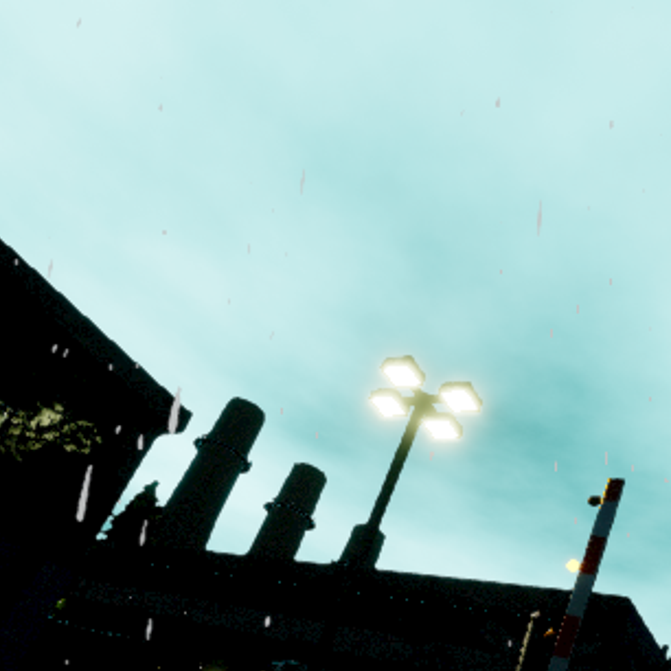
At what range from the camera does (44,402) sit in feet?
62.9

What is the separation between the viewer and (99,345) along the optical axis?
19.6 meters

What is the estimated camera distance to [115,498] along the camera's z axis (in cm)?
1962

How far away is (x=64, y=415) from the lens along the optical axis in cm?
1951

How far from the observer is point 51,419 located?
19203 millimetres
